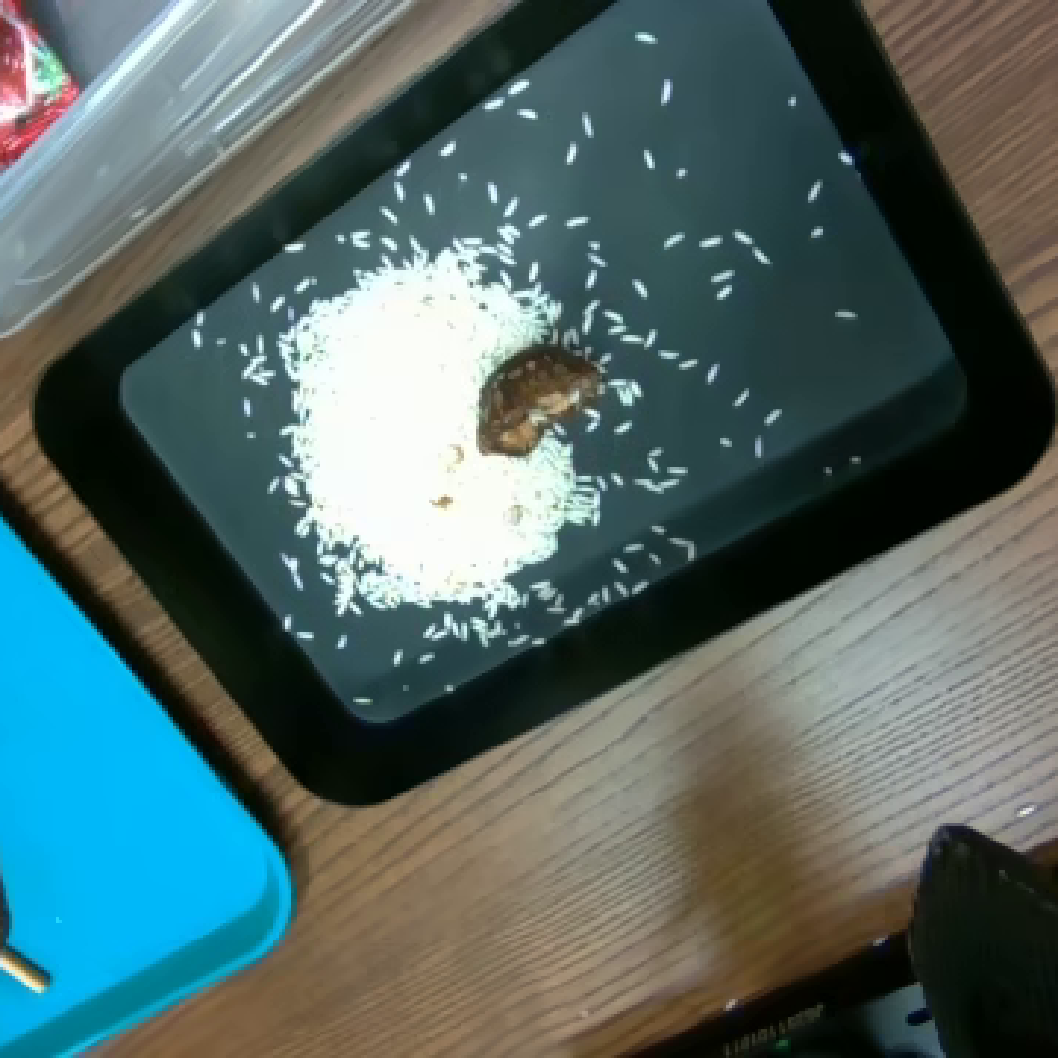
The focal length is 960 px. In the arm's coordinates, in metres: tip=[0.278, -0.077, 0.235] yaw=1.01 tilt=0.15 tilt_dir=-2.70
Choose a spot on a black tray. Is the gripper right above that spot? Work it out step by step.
Black tray: pixel (862, 327)
Where the gripper would land: (546, 400)
Gap right in the picture ~ 0.097 m
Gap up in the picture ~ 0.023 m
Picture right, in the arm's axes = (cos(yaw), sin(yaw)) = (cos(1.01), sin(1.01)) = (0.532, 0.847)
Picture up, in the arm's axes = (-sin(yaw), cos(yaw)) = (-0.847, 0.532)
Move = gap right * picture right + gap up * picture up = 0.097 * (0.532, 0.847) + 0.023 * (-0.847, 0.532) = (0.032, 0.094) m
Goal = tip + move = (0.278, -0.077) + (0.032, 0.094) = (0.310, 0.017) m
Distance to move = sqrt(0.032**2 + 0.094**2) = 0.099 m
Lined up (within 0.02 m)? 0.099 >= 0.02, so no
